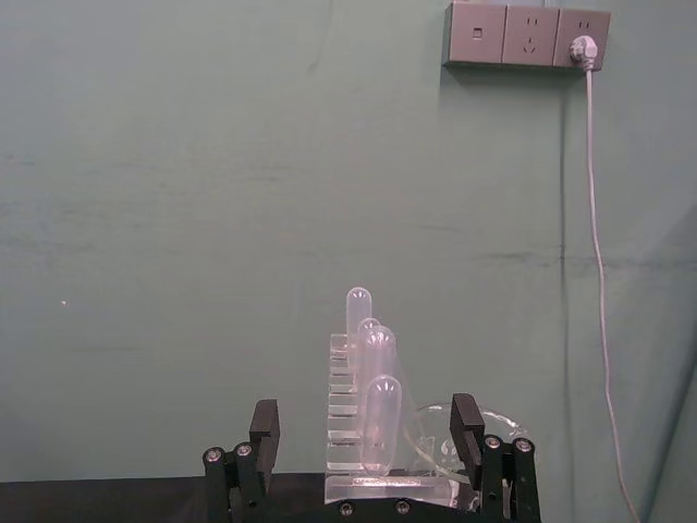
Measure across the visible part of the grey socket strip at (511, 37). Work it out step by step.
Real span ≈ 25.8 cm
Edges: (444, 32), (605, 44)
Span in pixels = √((605 - 444)² + (44 - 32)²) = 161 px
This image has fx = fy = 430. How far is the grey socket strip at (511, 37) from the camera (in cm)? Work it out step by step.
Distance from the camera = focal length · real span / span in pixels = 430 · 25.8 / 161 = 68.9 cm
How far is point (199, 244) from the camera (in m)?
0.72
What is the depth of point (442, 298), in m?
0.78
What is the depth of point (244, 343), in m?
0.78
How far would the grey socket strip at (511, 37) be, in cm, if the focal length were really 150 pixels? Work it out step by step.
Distance from the camera = focal length · real span / span in pixels = 150 · 25.8 / 161 = 24.0 cm
